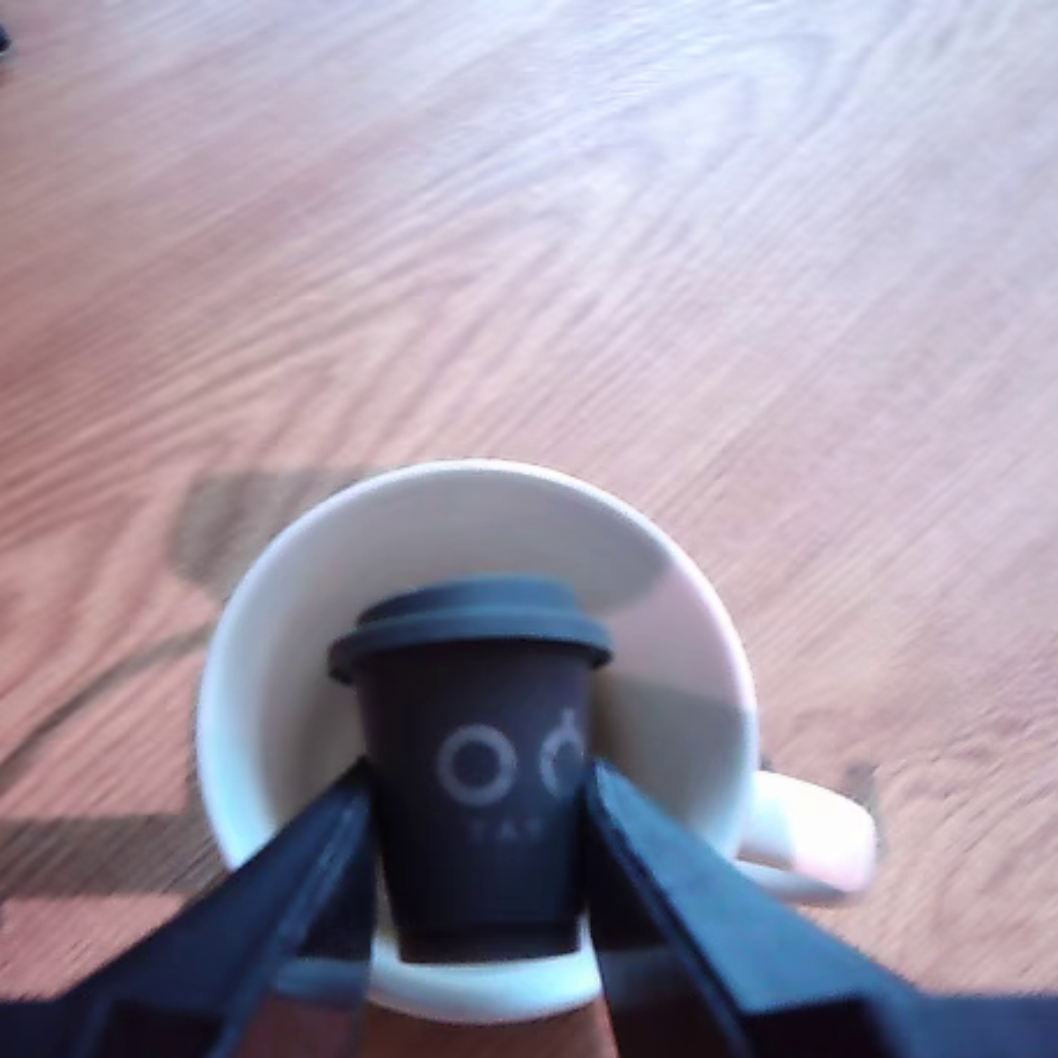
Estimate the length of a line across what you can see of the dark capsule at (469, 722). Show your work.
Actual size ≈ 4.1 cm
Edges: (469, 579), (469, 961)
Apparent size = 961 - 579 = 382 px
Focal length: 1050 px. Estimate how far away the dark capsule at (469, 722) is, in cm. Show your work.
Depth = focal length * actual size / apparent size = 1050 * 4.1 / 382 = 11.3 cm
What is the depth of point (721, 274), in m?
0.28
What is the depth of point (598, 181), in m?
0.29
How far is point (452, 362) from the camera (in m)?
0.27
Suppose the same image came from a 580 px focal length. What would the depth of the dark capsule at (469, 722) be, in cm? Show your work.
Depth = focal length * actual size / apparent size = 580 * 4.1 / 382 = 6.2 cm
